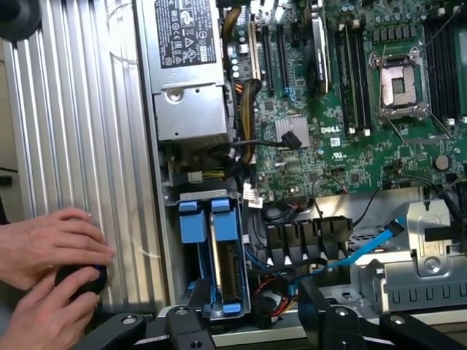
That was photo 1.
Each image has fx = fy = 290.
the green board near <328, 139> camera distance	0.407 metres.
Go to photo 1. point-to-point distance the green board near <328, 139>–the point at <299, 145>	0.077 metres.
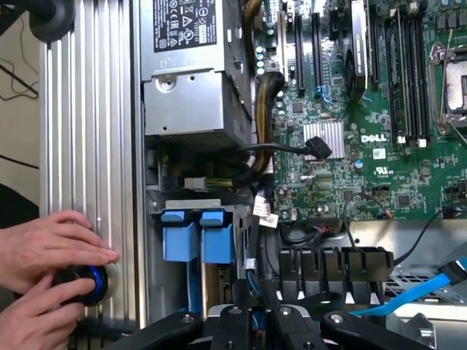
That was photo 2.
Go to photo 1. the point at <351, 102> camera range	0.379 metres.
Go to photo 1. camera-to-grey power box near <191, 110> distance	0.261 metres.
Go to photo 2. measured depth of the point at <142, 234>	0.217 metres.
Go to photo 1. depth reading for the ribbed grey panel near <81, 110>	0.435 metres.
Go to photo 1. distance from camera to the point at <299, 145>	0.354 metres.
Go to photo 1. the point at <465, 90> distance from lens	0.398 metres.
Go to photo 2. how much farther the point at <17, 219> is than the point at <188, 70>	0.704 metres.
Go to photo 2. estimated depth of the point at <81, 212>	0.423 metres.
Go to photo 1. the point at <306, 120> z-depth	0.396 metres.
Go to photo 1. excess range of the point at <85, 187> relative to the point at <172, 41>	0.183 metres.
